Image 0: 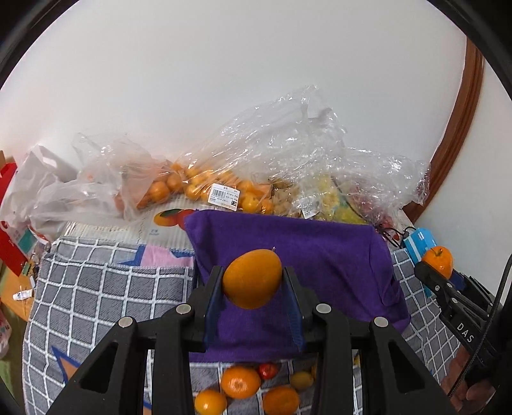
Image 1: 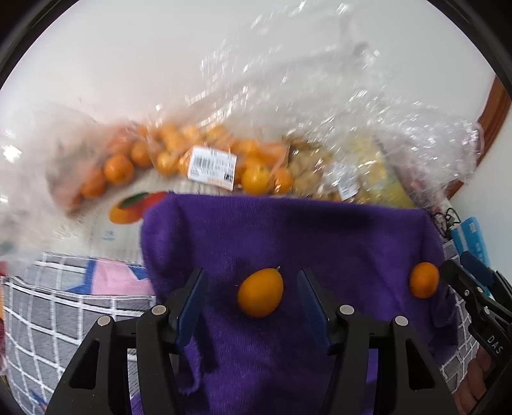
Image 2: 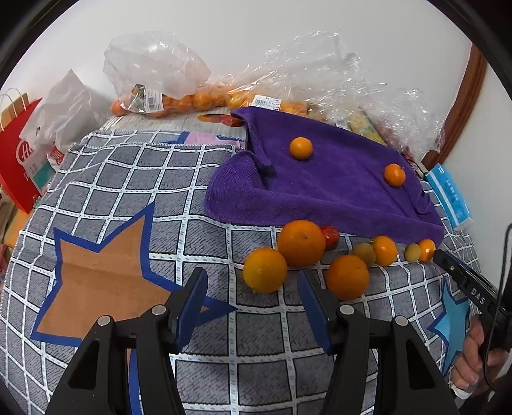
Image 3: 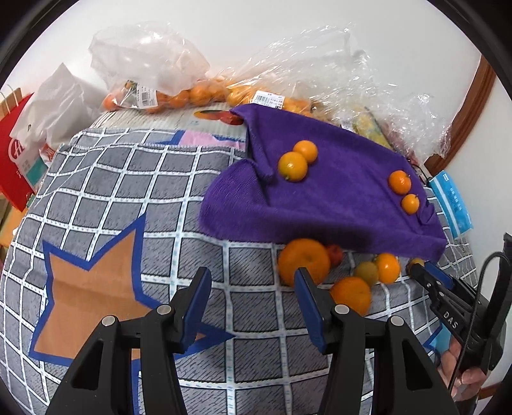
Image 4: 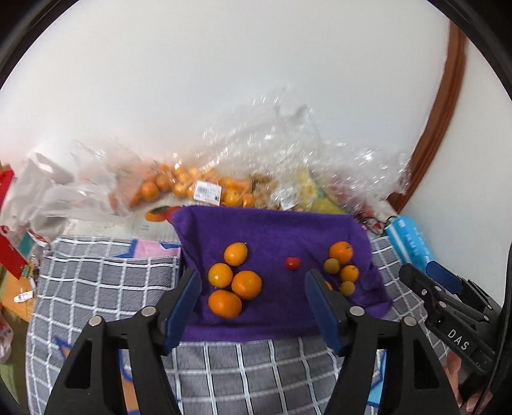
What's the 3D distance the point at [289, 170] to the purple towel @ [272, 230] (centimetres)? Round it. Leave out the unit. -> 13
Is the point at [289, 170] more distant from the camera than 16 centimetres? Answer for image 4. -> Yes
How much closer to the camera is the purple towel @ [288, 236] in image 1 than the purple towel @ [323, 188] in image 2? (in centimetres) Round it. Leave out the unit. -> 5
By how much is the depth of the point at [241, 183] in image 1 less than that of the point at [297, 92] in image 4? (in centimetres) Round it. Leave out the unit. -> 14
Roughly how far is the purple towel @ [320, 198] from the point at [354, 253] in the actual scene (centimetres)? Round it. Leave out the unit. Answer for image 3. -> 7
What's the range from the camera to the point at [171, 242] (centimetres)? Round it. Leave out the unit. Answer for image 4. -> 31
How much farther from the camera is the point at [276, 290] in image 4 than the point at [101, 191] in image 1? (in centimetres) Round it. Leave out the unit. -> 9
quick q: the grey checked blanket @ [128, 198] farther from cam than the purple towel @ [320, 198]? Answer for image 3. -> No
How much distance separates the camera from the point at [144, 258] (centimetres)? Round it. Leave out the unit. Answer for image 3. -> 14
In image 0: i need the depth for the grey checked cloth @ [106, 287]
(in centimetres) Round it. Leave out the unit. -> 20
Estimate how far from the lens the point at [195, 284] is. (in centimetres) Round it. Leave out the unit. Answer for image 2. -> 9
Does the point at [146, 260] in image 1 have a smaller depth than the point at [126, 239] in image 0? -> Yes
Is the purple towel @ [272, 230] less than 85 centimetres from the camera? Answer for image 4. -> Yes
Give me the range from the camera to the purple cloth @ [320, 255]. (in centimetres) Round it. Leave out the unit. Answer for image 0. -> 32
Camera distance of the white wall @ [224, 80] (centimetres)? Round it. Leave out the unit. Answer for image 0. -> 28
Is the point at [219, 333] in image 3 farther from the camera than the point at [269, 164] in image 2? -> No
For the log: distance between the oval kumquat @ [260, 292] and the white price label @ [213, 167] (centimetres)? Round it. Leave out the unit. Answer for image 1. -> 13
